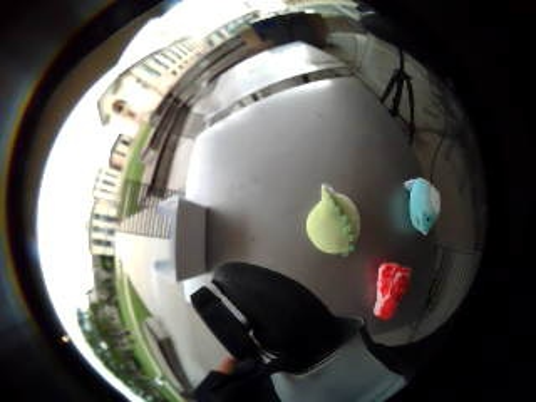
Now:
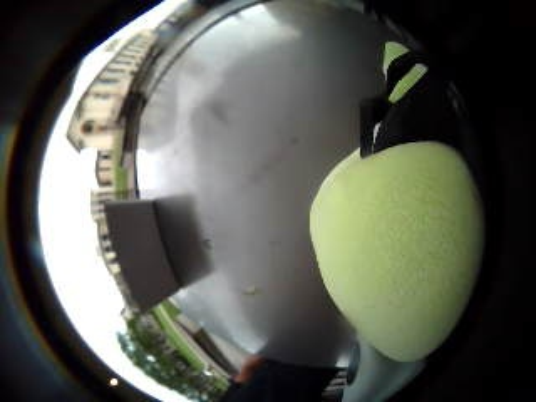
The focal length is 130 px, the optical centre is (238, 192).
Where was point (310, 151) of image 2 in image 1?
[307, 201]
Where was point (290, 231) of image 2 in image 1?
[295, 229]
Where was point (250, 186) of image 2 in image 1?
[282, 210]
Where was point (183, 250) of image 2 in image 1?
[225, 240]
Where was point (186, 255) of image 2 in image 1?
[227, 244]
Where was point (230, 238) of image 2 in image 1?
[266, 232]
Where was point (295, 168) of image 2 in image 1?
[301, 206]
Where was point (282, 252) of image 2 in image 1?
[290, 238]
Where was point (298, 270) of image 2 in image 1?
[296, 247]
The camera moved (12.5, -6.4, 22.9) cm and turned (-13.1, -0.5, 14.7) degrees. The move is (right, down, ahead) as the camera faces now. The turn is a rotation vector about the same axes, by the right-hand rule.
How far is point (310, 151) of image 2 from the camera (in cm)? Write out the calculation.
In image 1: (307, 201)
Lens distortion: too large to triangulate
Depth ≈ 11.9 cm
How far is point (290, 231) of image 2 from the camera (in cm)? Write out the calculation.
In image 1: (295, 229)
Lens distortion: small
Corrected for the turn = (295, 229) rotated by (13.1, 0.5, -14.7) degrees = (299, 183)
Shift in y = 183 − 231 = -48 px
Pixels from centre = 183 − 192 = -9 px
Depth = (focal length × move down − pixels from centre × move ahead) / shift = (130 × (-6.4) − (-9) × 22.9) / (-48) = (-832 − (-206.1)) / (-48) = -625.9 / (-48) = 13.0 cm
